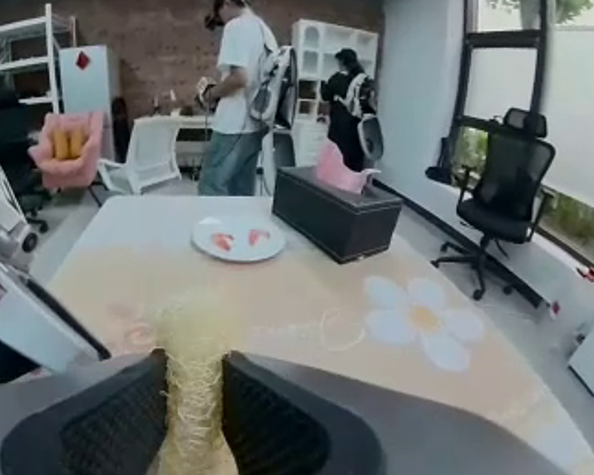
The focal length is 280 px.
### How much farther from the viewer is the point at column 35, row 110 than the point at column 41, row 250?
~0.49 meters

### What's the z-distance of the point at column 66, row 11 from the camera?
~1.89 meters

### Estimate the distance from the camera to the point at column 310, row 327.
~0.33 meters

